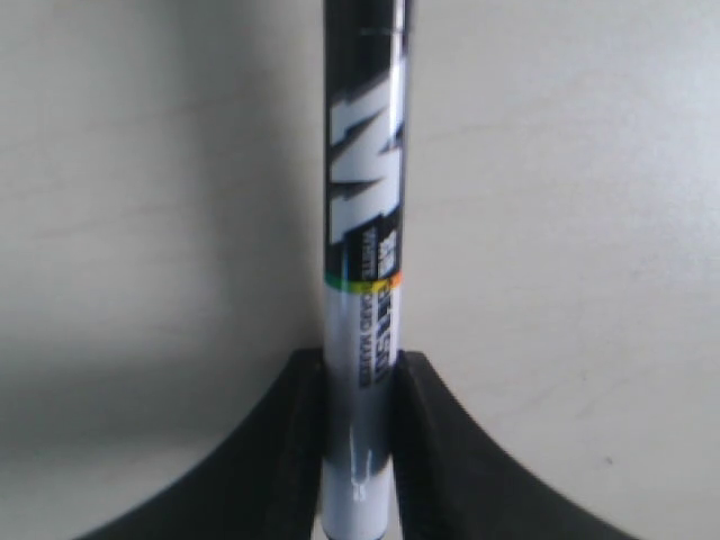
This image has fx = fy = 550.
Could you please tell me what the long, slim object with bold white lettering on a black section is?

It is a whiteboard marker.

Estimate, in the real 3D scene, the distance from the marker located at [362, 259] to the surface at [320, 521]. Measure in cm. Roughly is fine. Leave out the unit.

4

For my depth test, please say which of the marker located at [362, 259] and the surface at [540, 349] is the farther object.

surface at [540, 349]

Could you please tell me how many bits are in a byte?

Eight bits

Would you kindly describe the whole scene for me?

A whiteboard marker with a black and white body runs vertically through the middle of the view, in front of a plain, pale surface. Two dark gripper fingers reach in from the bottom, one on each side of it. A soft shadow falls over the left side of the picture.

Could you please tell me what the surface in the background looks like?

A pale, light grey surface

Depth to the surface at [46, 236], please. Measure in cm. Roughly is fine. Leave out the unit.

10

